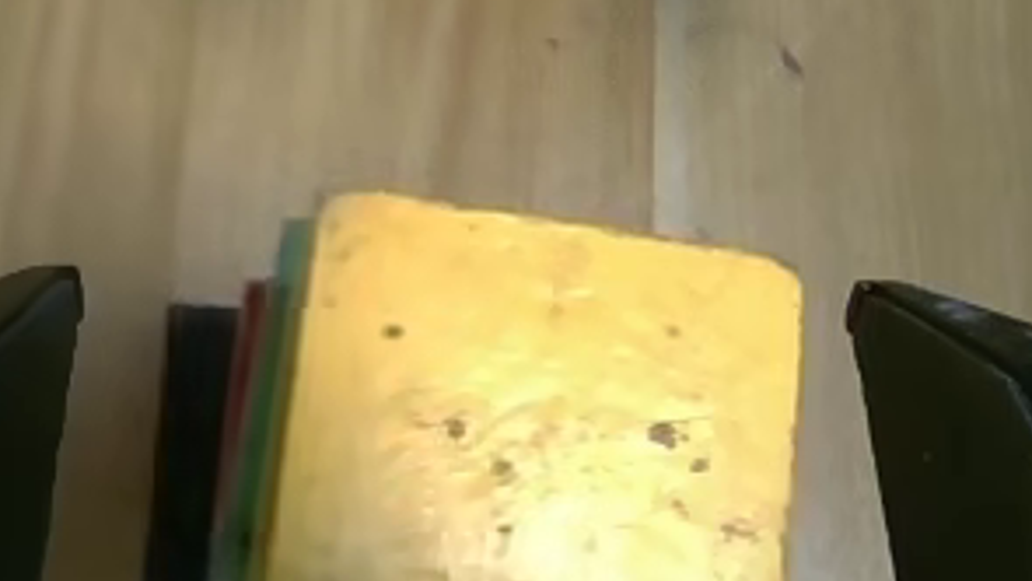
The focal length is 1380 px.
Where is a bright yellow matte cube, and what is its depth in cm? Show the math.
Pixel: (529, 498)
Endpoints: (285, 431), (790, 507)
Apparent span = √((790 − 285)² + (507 − 431)²) = 511 px
Real span ≈ 3.9 cm
Depth = focal length × real span / apparent span = 1380 × 3.9 / 511 = 10.5 cm
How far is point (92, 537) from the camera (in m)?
0.218
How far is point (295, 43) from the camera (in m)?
0.242
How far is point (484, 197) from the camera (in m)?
0.239
